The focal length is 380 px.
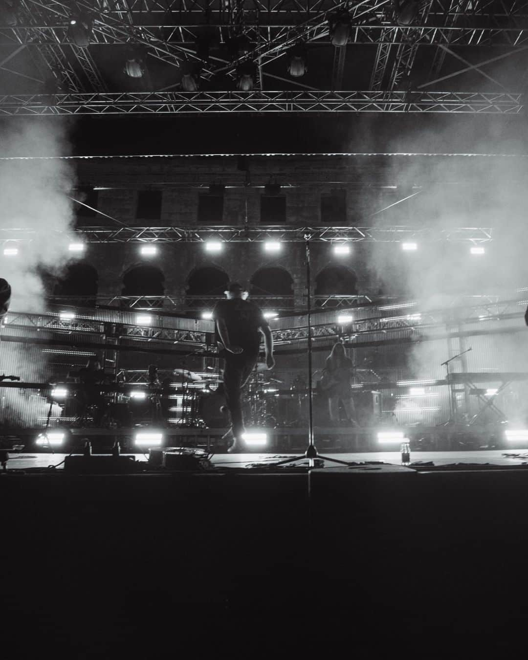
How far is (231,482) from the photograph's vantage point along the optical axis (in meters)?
1.85

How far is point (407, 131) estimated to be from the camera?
12578 millimetres

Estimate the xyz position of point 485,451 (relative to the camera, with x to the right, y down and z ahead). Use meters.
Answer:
(2.70, 1.49, 4.64)

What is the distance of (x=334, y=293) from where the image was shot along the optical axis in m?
18.0

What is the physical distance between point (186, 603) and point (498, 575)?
1.34 m

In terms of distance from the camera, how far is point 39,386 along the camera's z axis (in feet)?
21.7

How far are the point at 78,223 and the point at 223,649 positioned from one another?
748 inches

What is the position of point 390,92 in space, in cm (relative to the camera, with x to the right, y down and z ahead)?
(313, -587, 938)

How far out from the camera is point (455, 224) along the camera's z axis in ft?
50.9

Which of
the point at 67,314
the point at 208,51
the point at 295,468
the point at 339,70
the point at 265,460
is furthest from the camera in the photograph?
the point at 67,314

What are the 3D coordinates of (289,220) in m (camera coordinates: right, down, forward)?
(1.21, -5.14, 17.88)

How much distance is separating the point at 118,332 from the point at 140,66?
301 inches

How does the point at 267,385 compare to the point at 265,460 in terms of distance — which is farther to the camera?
the point at 267,385

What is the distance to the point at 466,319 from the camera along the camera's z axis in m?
10.8

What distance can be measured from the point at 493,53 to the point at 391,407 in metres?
11.3

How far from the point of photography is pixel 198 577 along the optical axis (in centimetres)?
167

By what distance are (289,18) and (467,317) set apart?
397 inches

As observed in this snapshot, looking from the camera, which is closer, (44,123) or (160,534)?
(160,534)

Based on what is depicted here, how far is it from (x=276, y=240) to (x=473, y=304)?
655 centimetres

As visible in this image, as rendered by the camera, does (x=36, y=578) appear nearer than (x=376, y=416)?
Yes

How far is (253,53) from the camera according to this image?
8781mm

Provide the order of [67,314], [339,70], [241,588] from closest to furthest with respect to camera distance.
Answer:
[241,588]
[339,70]
[67,314]

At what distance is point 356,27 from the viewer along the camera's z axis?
8367 mm
